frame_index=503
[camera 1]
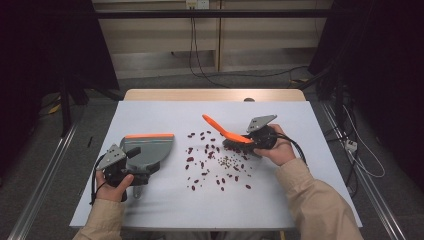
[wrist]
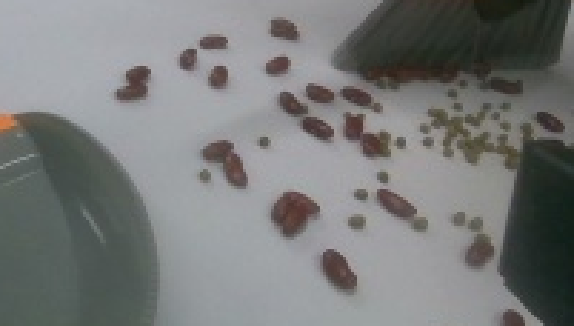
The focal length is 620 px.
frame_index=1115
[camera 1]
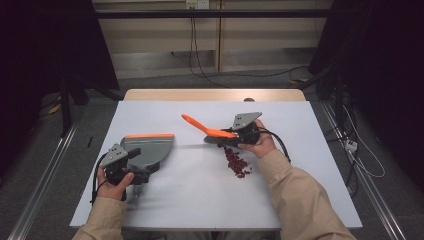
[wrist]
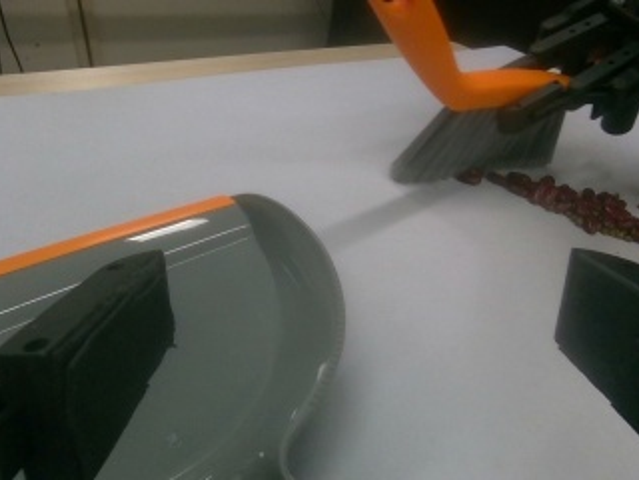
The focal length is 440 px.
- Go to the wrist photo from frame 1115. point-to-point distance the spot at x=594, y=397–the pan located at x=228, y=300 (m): 0.164
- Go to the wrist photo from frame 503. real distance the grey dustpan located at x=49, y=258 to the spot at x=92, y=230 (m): 0.017
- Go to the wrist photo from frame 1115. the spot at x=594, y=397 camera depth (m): 0.184
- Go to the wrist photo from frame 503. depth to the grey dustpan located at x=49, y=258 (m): 0.196
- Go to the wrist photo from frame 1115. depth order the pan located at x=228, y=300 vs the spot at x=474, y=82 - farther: spot at x=474, y=82
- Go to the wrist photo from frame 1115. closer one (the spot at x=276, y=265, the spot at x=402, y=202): spot at x=276, y=265
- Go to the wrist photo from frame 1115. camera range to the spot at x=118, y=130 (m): 0.296
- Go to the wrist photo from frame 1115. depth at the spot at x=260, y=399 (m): 0.162
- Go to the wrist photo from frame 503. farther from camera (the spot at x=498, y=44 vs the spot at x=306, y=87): spot at x=498, y=44
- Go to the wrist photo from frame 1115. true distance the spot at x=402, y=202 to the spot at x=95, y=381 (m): 0.236
